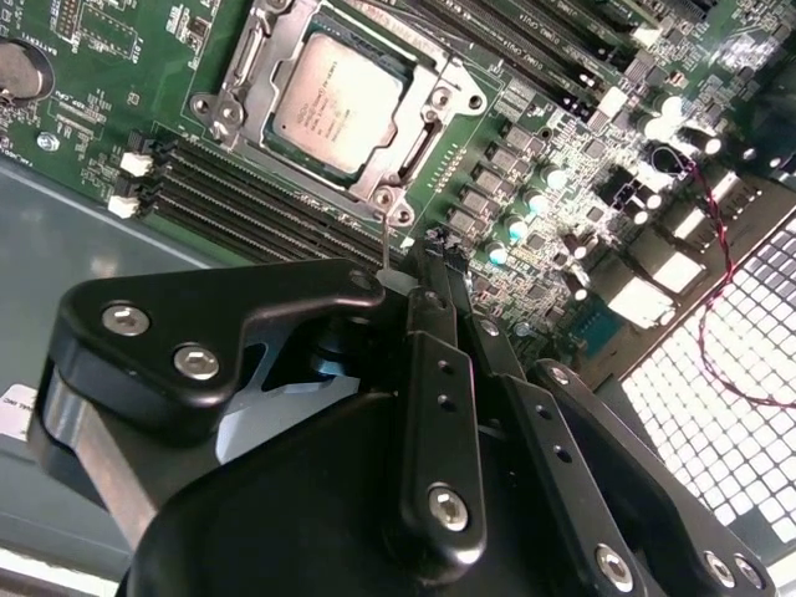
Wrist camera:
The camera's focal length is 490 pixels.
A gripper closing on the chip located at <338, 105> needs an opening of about 0.044 metres.
